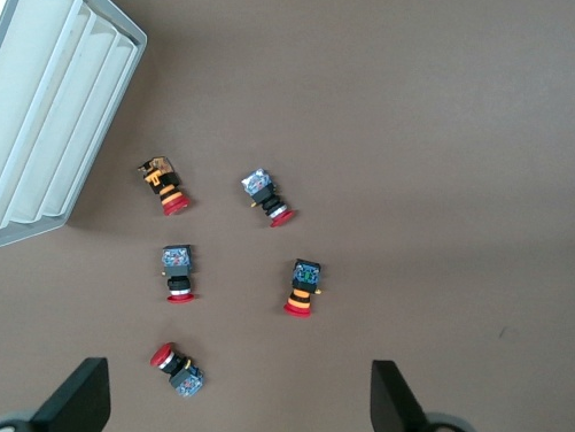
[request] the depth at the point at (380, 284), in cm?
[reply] 64.6 cm.
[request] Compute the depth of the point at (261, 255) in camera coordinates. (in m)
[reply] 0.634 m.
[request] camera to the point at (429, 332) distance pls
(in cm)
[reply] 65.8 cm.
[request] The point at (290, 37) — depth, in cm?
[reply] 59.6 cm.
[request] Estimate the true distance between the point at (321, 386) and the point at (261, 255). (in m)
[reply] 0.219 m.
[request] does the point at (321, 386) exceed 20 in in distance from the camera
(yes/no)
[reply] Yes.
